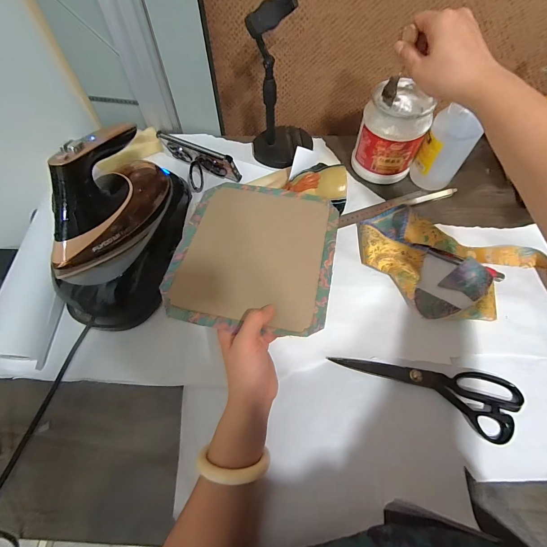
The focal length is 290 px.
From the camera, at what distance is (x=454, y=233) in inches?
20.40

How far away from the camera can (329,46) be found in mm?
536

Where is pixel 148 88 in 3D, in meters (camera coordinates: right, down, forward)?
(-0.244, -0.361, 0.573)

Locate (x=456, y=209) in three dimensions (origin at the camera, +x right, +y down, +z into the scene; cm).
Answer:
(33.5, -11.8, 53.9)

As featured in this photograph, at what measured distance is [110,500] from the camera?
356 mm

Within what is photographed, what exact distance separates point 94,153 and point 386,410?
502 mm

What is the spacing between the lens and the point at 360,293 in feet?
1.522

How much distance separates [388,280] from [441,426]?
20.9 centimetres

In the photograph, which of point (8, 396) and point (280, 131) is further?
point (280, 131)

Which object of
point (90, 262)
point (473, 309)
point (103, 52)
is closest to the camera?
point (90, 262)

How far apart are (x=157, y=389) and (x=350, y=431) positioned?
26.7 centimetres

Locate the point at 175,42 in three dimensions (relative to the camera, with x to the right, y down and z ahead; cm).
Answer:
(-17.6, -41.5, 52.8)

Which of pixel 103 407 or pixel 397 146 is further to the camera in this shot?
pixel 397 146

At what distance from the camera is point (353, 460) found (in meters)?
0.366

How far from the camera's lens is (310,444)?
37.4 centimetres

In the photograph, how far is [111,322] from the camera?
1.383 feet

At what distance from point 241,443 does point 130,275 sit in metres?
0.268

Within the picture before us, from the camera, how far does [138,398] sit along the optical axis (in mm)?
405

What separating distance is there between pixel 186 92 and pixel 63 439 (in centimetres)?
62.2

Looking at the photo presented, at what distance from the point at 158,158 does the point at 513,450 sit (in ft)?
2.390

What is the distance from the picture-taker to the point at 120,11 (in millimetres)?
479

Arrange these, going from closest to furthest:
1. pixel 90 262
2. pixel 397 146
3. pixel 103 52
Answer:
pixel 90 262
pixel 397 146
pixel 103 52
